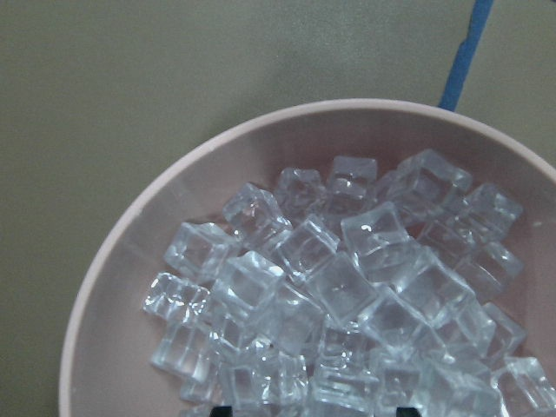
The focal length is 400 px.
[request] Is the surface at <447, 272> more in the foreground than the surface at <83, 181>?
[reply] Yes
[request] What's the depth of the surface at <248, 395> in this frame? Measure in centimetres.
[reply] The z-distance from the camera to the surface at <248, 395> is 17.5 cm.
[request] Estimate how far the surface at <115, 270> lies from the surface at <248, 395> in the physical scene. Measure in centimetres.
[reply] The distance from the surface at <248, 395> to the surface at <115, 270> is 8.1 cm.
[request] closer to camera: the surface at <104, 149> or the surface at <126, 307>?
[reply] Depth-wise, of the surface at <104, 149> and the surface at <126, 307>, the nearer is the surface at <126, 307>.
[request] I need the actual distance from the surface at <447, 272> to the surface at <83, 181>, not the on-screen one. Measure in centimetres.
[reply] A string stretched from the surface at <447, 272> to the surface at <83, 181> would measure 19.5 cm.
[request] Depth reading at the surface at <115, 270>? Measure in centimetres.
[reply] The distance between the lens and the surface at <115, 270> is 14.2 cm.
